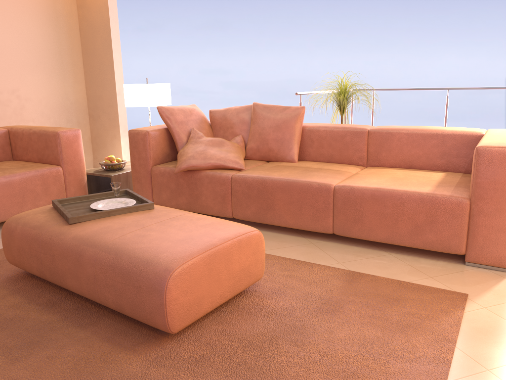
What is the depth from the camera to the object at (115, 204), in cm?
239.2
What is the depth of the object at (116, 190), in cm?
257.0
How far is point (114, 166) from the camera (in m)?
3.905
